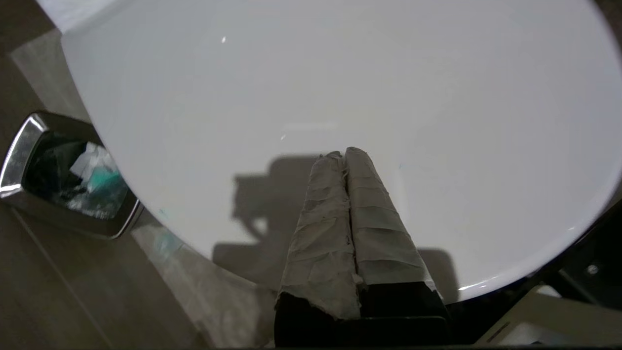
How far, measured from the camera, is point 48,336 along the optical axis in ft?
1.81

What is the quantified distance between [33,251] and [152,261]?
25.9 cm

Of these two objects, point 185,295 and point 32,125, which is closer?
point 32,125

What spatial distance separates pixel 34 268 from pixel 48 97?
17.32 inches

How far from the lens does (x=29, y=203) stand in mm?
570

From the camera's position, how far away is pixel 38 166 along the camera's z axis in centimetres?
59.1

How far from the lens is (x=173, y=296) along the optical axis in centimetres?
82.3

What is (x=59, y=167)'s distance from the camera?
61.2 cm

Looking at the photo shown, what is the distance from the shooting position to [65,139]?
1.901 feet

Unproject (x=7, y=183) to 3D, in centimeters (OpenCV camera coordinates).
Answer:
(-52.8, 1.5, 55.7)

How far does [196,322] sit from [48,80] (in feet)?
2.32

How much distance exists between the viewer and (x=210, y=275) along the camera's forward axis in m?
0.83

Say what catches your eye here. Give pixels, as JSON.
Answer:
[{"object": "lid", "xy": [341, 70]}]

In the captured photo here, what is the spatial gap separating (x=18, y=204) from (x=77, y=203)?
8.3 centimetres

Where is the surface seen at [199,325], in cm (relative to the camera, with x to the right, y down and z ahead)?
(-28.8, 38.7, 82.0)

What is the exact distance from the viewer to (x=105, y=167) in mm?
602
